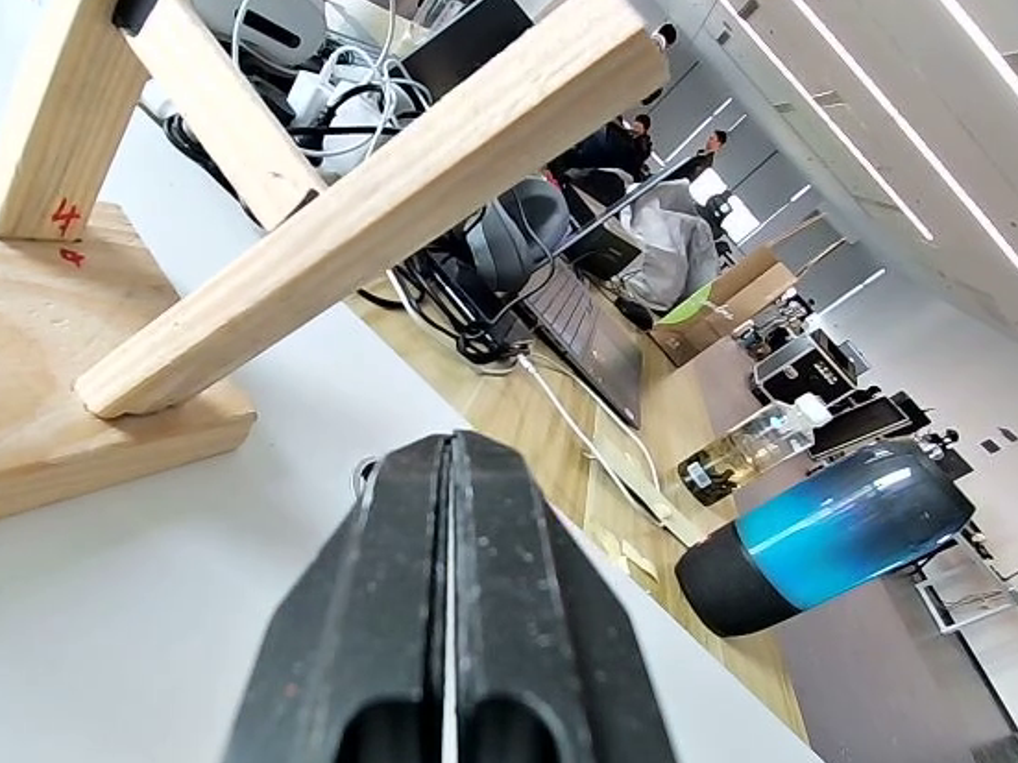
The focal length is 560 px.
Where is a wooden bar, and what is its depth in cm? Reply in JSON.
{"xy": [586, 63], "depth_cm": 11.4}
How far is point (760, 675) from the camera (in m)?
0.509
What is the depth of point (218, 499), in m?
0.246
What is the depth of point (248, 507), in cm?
25.5
